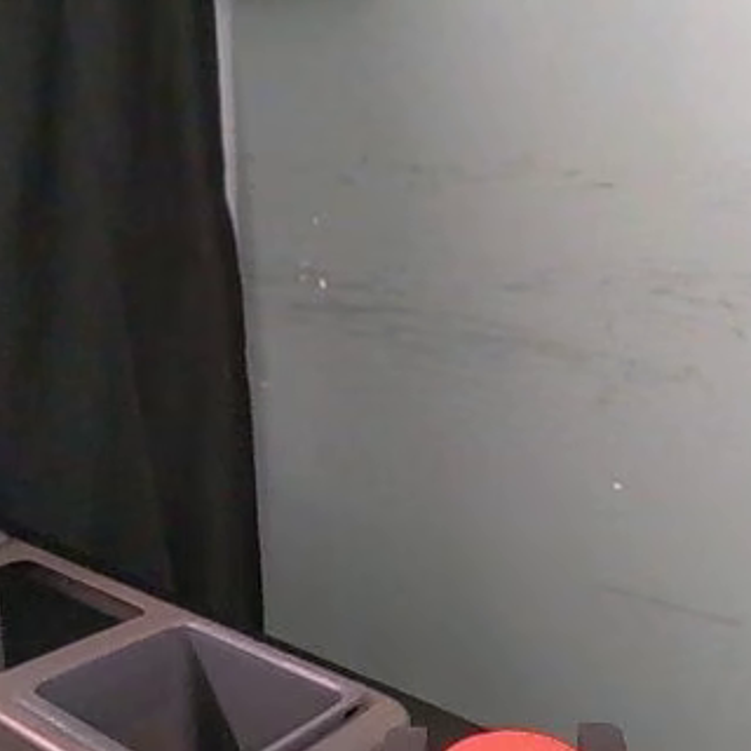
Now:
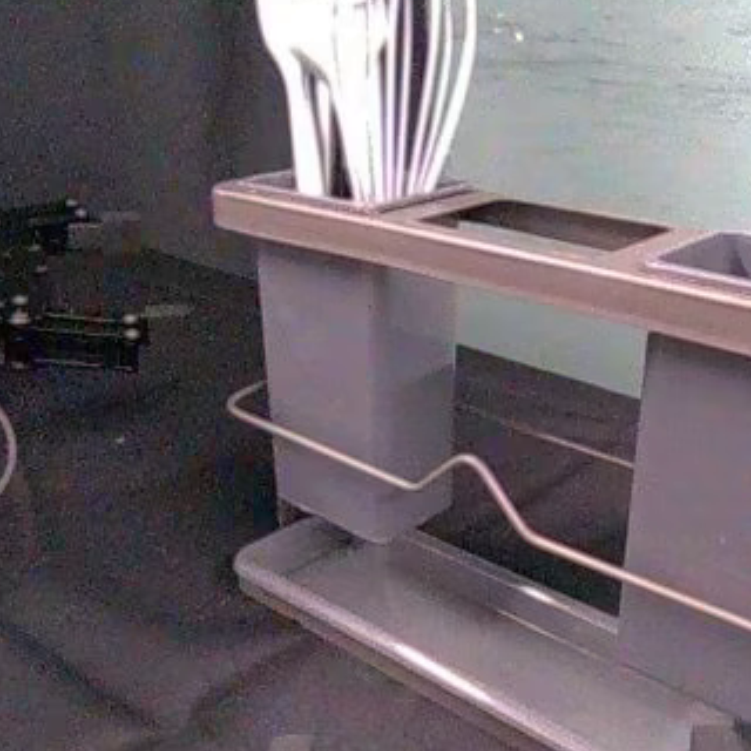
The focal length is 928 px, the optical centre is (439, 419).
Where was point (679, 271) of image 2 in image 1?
[31, 708]
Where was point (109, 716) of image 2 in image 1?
out of view
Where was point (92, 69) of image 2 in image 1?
out of view
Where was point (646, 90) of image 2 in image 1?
[436, 337]
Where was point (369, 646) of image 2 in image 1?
out of view
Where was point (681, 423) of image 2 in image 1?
out of view
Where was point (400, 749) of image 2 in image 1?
out of view
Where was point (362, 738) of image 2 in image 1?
out of view
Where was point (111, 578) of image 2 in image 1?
out of view
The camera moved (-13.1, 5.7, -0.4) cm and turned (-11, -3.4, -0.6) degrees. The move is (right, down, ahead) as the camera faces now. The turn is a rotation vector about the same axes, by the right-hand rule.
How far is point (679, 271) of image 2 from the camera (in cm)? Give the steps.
Match in image 1: (31, 708)
Lens distortion: small
With the camera's turn undone = (31, 708) rotated by (11, 3.4, 0.6) degrees = (107, 513)
Shift in x = 107 - 679 = -572 px
Pixels from centre = 107 - 439 = -332 px
Depth = (focal length * move right - pixels from centre * move ahead) / shift = (928 * (-13.1) - (-332) * (-0.4)) / (-572) = (-12156.8 - 132.8) / (-572) = -12289.6 / (-572) = 21.5 cm
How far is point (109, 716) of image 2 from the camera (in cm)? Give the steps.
Match in image 1: out of view, so can't triangulate
Depth: about 31.4 cm
